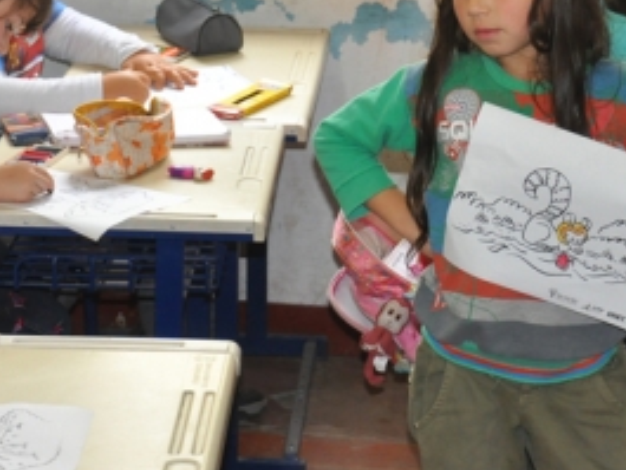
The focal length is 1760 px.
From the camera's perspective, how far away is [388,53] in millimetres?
4176

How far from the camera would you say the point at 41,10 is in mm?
2941

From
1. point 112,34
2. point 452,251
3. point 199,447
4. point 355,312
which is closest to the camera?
point 199,447

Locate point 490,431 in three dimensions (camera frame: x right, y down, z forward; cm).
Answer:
(23, 25, 230)

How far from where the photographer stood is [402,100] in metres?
2.35

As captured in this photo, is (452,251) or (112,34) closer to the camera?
(452,251)

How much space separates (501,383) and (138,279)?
0.86 meters

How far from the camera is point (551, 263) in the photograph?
2178 mm

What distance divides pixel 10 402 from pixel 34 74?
5.66 feet

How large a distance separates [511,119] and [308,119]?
122 centimetres

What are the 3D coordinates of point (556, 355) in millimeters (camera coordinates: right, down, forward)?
(307, 152, 2254)

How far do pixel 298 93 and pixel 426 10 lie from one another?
74cm

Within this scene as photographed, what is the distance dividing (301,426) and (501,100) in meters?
1.66

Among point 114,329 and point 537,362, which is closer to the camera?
point 537,362

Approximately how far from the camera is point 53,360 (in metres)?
2.09

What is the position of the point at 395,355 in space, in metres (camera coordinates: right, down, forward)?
(0.13, 0.19, 2.85)

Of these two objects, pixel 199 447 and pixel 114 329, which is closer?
pixel 199 447

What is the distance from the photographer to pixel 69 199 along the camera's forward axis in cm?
275

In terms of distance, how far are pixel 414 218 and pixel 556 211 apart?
25 cm

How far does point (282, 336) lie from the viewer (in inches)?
171

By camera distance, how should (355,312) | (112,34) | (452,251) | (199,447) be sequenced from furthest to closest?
(112,34) → (355,312) → (452,251) → (199,447)

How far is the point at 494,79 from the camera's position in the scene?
7.41 feet

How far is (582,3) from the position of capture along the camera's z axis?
219 cm
